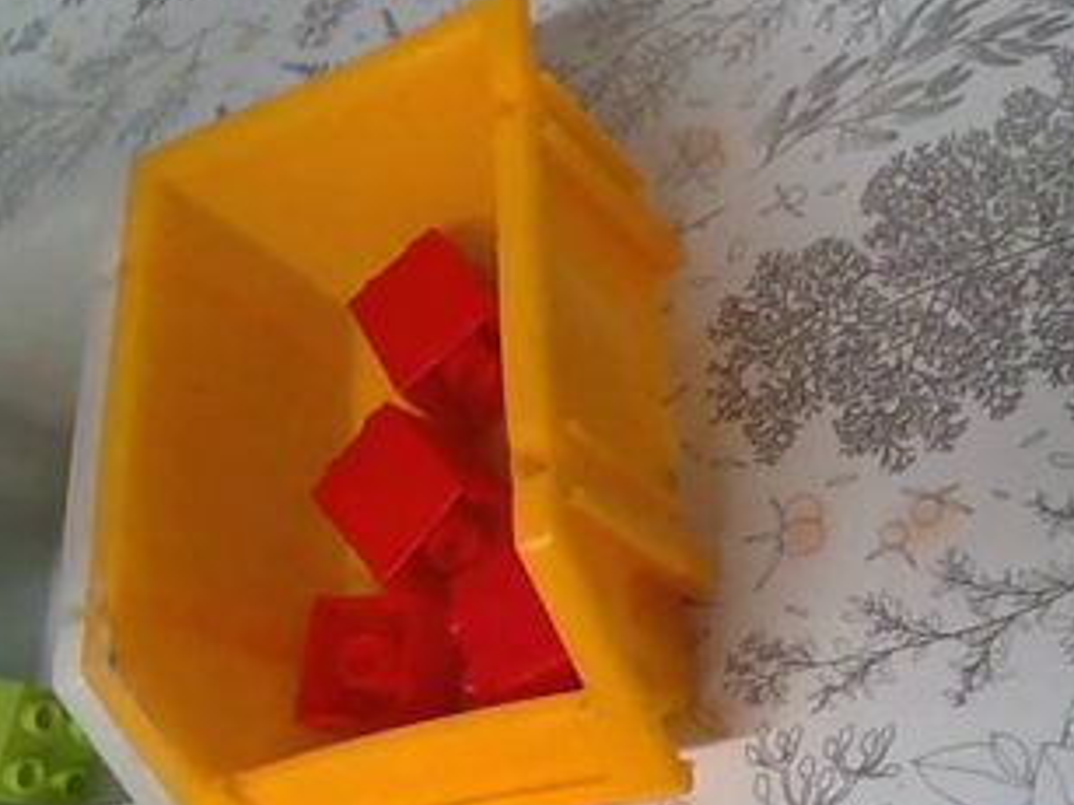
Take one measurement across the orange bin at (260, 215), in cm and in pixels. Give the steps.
True size ≈ 13.2 cm
Opposite edges: (98, 463), (662, 403)
Apparent size = √((662 - 98)² + (463 - 403)²) = 567 px
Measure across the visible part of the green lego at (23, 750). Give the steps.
True size ≈ 3.2 cm
Opposite edges: (13, 804), (36, 688)
Apparent size = √((36 - 13)² + (804 - 688)²) = 118 px
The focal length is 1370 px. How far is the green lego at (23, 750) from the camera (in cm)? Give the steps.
Distance from the camera = focal length × true size / apparent size = 1370 × 3.2 / 118 = 37.2 cm
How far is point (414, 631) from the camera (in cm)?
32.7
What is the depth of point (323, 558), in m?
0.37
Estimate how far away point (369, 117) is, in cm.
33.2
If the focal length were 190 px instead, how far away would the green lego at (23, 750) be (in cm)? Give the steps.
Distance from the camera = focal length × true size / apparent size = 190 × 3.2 / 118 = 5.2 cm
